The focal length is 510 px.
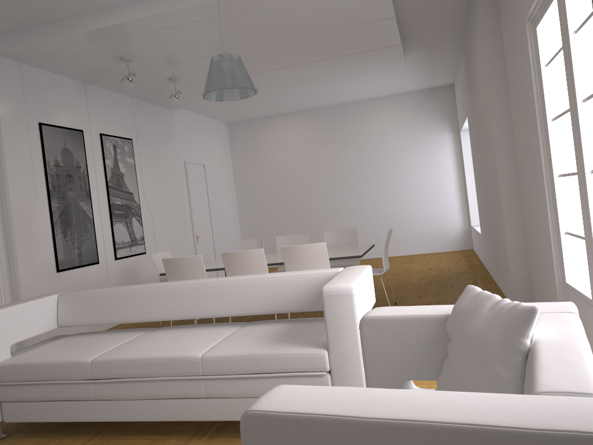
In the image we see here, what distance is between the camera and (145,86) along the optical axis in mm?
7496

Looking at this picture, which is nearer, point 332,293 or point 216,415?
point 332,293

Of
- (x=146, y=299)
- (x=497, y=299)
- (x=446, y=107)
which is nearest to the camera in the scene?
(x=497, y=299)

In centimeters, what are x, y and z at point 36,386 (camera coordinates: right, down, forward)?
(-166, 112, 328)

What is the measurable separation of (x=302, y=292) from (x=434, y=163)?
27.0ft

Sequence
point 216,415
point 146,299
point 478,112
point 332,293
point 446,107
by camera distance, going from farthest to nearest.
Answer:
point 446,107, point 478,112, point 146,299, point 216,415, point 332,293

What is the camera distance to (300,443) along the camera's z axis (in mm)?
1139

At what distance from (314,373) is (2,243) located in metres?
4.31

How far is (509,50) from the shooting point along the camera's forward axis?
16.0ft

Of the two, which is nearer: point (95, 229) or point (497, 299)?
point (497, 299)

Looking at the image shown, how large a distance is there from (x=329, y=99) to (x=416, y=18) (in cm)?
448

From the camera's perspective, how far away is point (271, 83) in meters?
8.18

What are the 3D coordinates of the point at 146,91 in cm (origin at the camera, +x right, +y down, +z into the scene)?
(-227, -182, 779)

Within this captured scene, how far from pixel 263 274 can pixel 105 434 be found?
1.43 m

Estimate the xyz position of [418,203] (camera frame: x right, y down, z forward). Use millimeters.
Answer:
(2636, -187, 11104)

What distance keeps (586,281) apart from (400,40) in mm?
4398

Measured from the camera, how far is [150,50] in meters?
5.99

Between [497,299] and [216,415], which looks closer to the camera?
[497,299]

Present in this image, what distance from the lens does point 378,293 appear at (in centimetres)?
706

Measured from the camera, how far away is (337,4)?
17.3 ft

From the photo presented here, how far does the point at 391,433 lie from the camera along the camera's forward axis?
1.05 metres

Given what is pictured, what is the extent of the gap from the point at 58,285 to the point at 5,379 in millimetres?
2880

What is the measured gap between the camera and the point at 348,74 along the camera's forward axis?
820 centimetres
